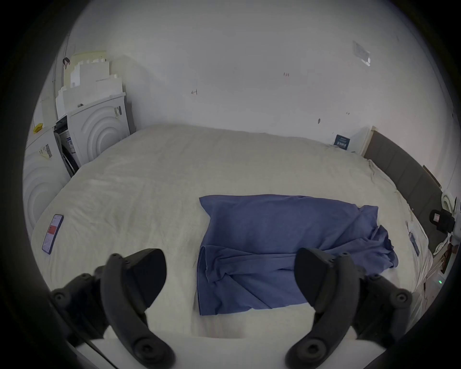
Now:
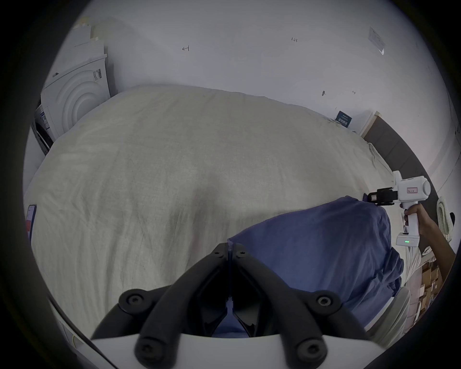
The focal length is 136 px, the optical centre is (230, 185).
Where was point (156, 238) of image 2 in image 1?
[173, 247]
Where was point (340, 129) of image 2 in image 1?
[338, 152]
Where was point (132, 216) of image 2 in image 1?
[156, 231]
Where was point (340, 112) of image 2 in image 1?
[337, 136]
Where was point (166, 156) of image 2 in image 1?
[181, 190]
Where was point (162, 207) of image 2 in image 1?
[178, 226]
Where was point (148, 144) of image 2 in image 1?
[168, 181]
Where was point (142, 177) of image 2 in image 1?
[163, 205]
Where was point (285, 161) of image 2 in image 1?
[276, 191]
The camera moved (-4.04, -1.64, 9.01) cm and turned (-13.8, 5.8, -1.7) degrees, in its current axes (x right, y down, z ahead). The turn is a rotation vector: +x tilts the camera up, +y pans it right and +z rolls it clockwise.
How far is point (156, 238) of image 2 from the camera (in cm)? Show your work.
Match in image 1: (173, 247)
Lens distortion: too large to triangulate
Depth ≈ 17.9 cm
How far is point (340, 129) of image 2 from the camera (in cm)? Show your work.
Match in image 1: (338, 152)
Lens distortion: too large to triangulate
Depth ≈ 71.0 cm
